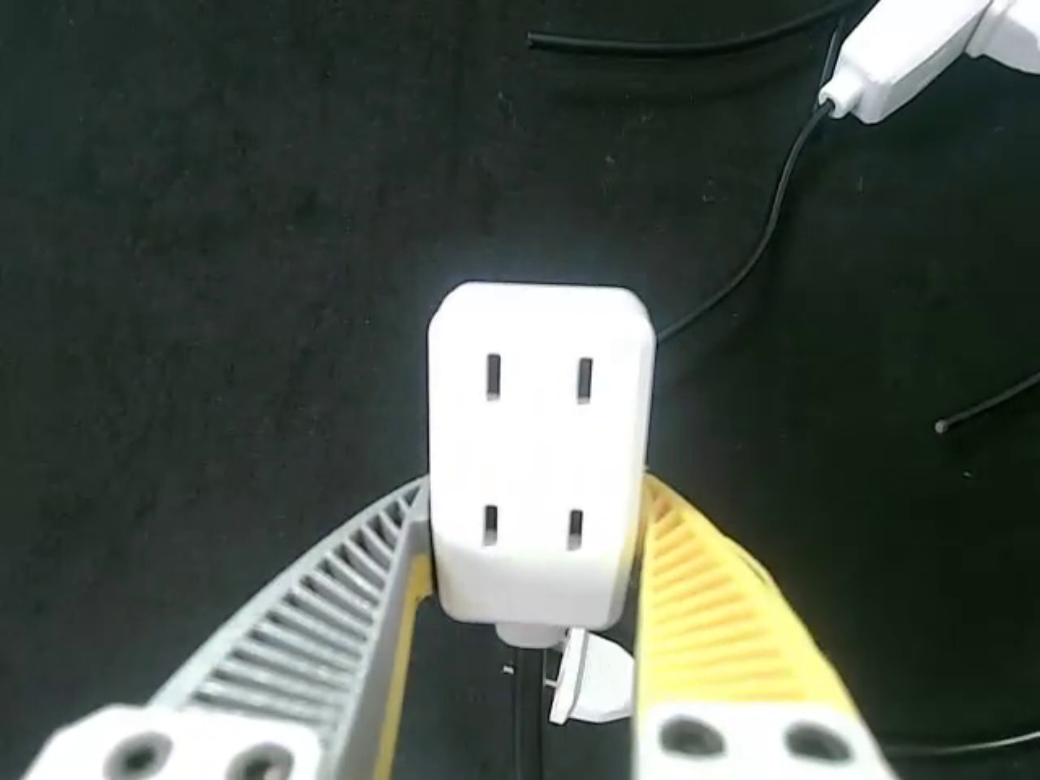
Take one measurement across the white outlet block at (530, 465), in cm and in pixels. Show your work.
Real size ≈ 3.2 cm
Edges: (430, 462), (644, 469)
Size in pixels = √((644 - 430)² + (469 - 462)²) = 214 px
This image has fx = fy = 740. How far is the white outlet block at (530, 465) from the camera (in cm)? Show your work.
Depth = focal length × real size / size in pixels = 740 × 3.2 / 214 = 11.1 cm
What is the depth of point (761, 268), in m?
0.21
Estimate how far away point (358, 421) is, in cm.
22.7
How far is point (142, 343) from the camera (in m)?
0.25
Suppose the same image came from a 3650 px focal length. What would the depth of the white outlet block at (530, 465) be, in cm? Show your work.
Depth = focal length × real size / size in pixels = 3650 × 3.2 / 214 = 54.6 cm
